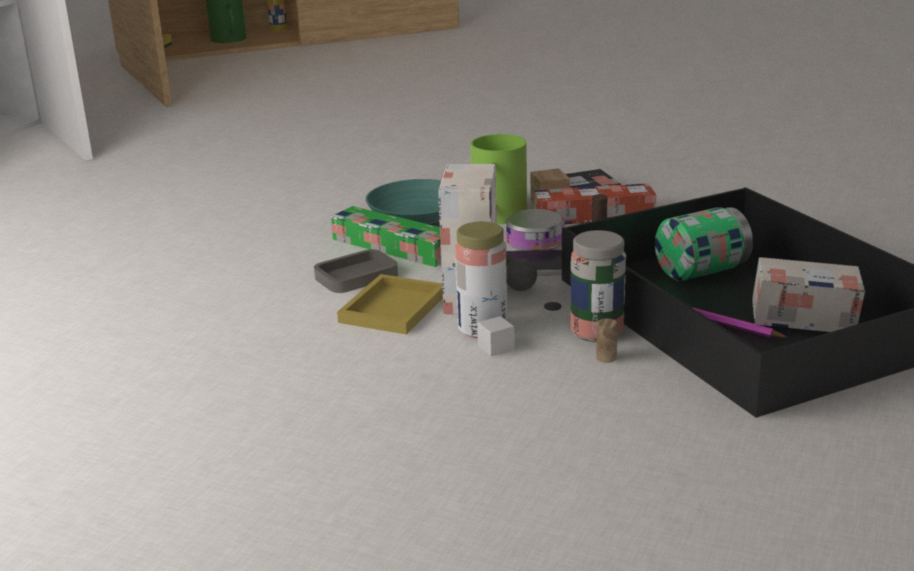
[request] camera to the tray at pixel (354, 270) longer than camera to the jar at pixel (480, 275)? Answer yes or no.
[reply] yes
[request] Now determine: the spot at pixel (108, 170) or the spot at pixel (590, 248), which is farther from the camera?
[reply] the spot at pixel (108, 170)
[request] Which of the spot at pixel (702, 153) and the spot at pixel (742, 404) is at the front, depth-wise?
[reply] the spot at pixel (742, 404)
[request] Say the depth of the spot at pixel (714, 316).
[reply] 4.6 ft
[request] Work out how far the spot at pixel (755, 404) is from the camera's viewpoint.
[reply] 3.9 ft
